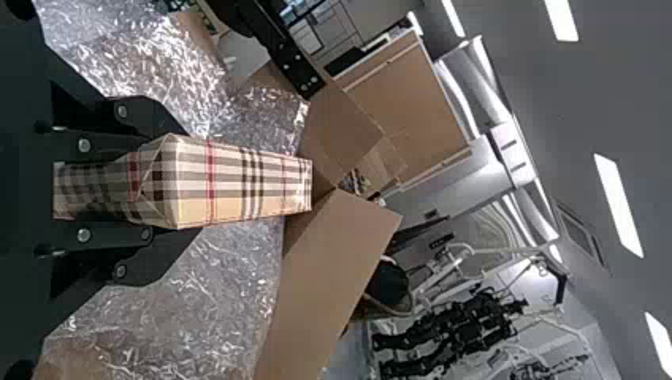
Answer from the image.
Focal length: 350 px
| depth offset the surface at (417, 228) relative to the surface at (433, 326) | 2.3 meters |
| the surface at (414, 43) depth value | 3.3 meters |
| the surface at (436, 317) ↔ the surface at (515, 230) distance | 3.3 meters |
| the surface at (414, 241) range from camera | 5.1 meters |
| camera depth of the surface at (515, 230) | 5.5 meters |
